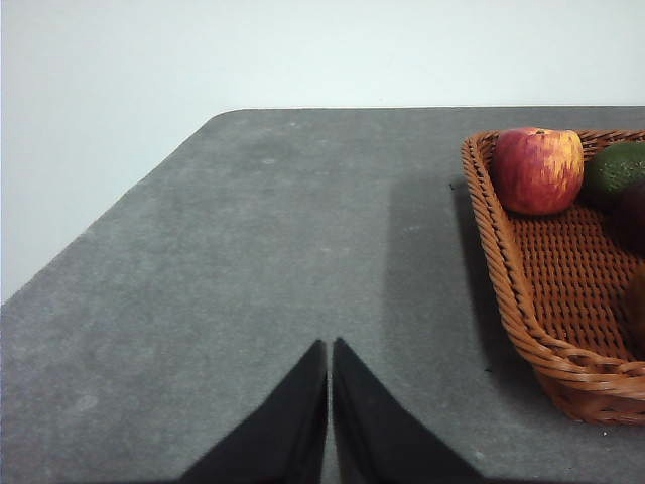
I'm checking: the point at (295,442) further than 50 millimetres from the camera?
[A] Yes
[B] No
A
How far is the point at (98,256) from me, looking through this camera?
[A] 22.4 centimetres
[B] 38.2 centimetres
B
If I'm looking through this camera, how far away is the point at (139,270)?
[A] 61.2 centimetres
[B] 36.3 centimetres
B
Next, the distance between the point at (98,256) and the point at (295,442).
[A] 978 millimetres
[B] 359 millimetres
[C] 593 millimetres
B
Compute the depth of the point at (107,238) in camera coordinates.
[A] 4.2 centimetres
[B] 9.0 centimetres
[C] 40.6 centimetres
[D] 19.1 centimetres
C
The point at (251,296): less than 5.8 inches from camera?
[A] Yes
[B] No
B
